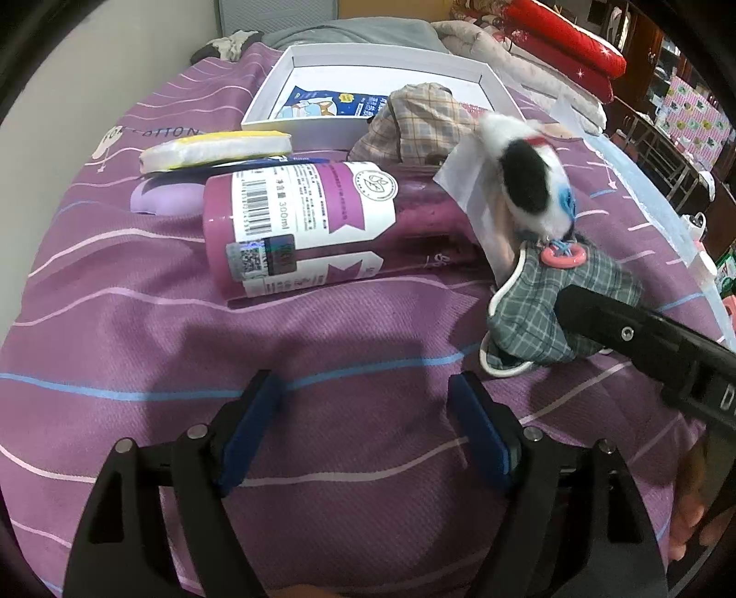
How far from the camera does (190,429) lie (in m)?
0.066

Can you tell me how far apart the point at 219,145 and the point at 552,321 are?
19.3cm

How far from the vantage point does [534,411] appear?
0.308ft

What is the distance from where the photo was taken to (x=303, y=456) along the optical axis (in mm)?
85

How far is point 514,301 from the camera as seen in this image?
0.097 metres

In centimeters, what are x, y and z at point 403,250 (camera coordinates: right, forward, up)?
(1.6, 11.7, 2.2)

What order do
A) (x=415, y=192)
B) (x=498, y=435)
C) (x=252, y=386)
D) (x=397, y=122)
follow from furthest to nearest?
1. (x=397, y=122)
2. (x=415, y=192)
3. (x=252, y=386)
4. (x=498, y=435)

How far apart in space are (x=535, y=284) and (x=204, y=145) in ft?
0.596

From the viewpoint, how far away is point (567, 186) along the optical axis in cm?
10.0

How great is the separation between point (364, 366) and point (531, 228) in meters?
0.095

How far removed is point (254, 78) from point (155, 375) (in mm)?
343

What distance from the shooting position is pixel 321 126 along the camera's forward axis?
0.632ft

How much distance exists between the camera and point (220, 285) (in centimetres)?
9.7

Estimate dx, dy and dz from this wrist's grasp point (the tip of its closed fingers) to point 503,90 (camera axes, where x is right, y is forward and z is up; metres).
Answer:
(0.161, 0.096, 0.280)

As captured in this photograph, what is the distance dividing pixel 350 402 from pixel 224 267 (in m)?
0.066

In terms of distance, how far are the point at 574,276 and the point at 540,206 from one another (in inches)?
1.31

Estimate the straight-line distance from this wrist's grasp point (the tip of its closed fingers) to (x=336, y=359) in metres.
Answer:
0.029

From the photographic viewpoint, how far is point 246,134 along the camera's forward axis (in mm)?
153

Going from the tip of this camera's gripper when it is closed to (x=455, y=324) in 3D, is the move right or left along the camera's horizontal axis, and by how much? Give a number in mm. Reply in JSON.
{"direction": "right", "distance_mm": 40}

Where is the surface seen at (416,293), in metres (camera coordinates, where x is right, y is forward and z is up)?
(0.023, 0.125, 0.005)

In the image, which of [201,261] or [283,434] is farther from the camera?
[201,261]

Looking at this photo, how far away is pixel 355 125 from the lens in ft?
0.633

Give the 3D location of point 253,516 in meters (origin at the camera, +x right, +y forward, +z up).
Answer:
(-0.037, 0.069, -0.071)

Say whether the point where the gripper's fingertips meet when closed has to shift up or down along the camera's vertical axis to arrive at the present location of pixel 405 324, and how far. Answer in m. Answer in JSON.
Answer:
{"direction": "up", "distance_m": 0.026}

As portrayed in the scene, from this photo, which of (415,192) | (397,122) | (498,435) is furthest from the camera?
(397,122)

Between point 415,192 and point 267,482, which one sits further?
point 415,192

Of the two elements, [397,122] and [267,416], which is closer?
[267,416]
